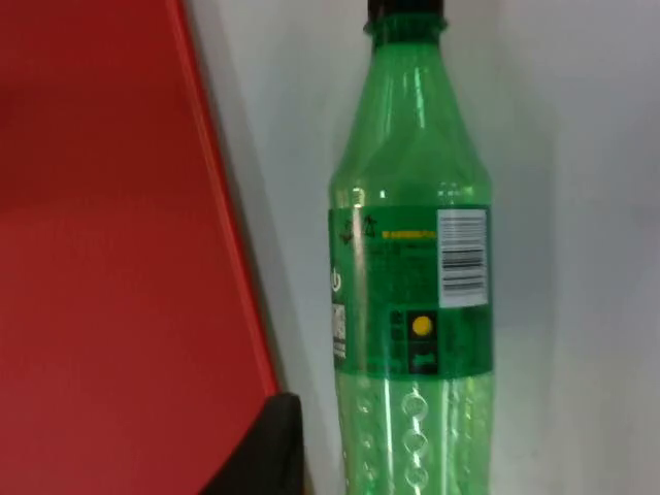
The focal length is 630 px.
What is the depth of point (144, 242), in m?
0.292
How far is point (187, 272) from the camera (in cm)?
28.8
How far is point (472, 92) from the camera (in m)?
0.266
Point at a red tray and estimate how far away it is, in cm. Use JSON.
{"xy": [136, 371], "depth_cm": 29.4}
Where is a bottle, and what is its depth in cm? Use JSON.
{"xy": [410, 183], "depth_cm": 21.9}
